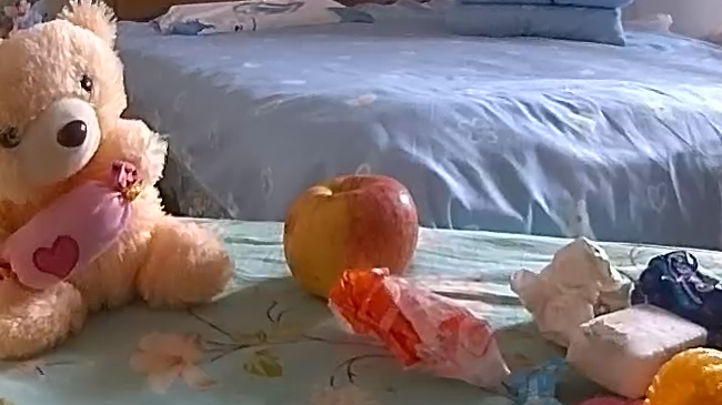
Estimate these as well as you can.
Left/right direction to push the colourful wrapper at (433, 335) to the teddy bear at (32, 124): left.
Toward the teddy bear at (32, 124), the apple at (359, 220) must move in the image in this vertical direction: up.
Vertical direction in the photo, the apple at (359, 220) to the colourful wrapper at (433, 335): down.
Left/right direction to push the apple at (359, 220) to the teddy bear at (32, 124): left.
